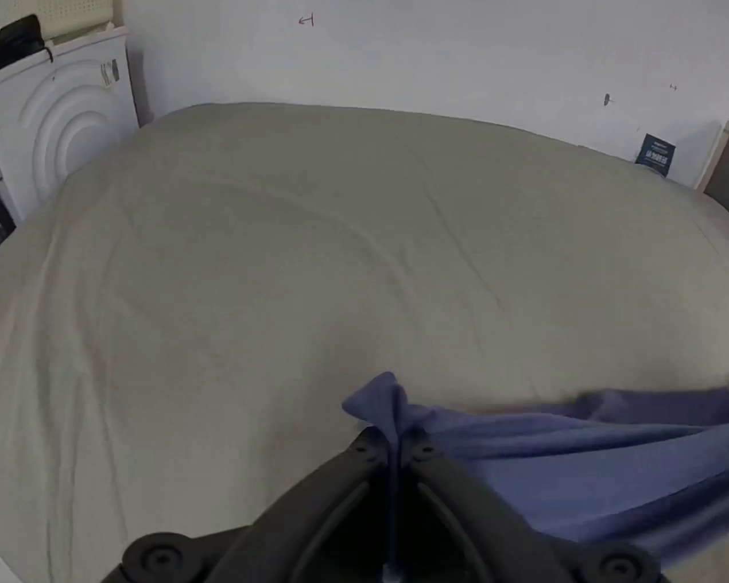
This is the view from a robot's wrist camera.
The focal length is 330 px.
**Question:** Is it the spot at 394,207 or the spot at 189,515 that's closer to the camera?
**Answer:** the spot at 189,515

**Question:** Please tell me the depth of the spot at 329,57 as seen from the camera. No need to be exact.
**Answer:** 80 cm

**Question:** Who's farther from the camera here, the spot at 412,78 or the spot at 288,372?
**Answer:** the spot at 412,78

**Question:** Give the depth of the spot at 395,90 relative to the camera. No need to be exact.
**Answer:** 86 cm

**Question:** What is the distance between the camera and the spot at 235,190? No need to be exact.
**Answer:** 43 cm

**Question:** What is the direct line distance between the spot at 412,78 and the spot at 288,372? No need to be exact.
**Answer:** 93 cm

